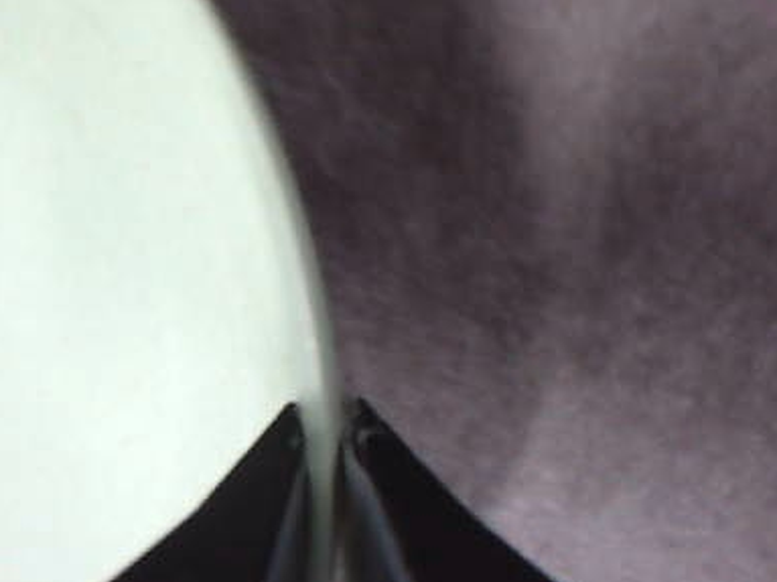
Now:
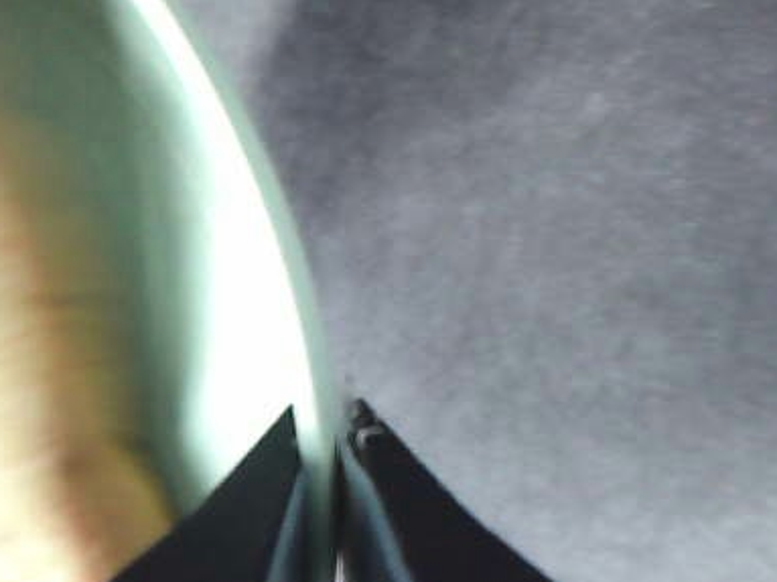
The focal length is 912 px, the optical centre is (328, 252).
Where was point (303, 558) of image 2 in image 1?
on the gripper
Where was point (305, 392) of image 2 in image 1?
moved
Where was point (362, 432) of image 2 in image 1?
on the gripper
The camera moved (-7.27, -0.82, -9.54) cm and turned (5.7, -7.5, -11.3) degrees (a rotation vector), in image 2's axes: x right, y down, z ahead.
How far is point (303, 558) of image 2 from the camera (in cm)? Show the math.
Match in image 1: it moves with the camera, so can't triangulate
Depth by eye ≈ 11.0 cm
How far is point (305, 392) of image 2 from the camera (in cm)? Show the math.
Match in image 1: it moved, so can't triangulate
Depth by eye ≈ 11.8 cm
